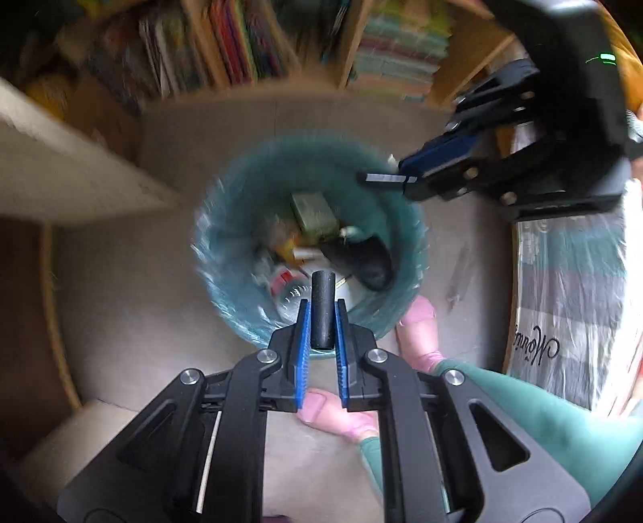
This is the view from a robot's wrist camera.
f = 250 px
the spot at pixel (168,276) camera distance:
476 mm.
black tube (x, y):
(322,310)
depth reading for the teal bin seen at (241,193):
292 mm.
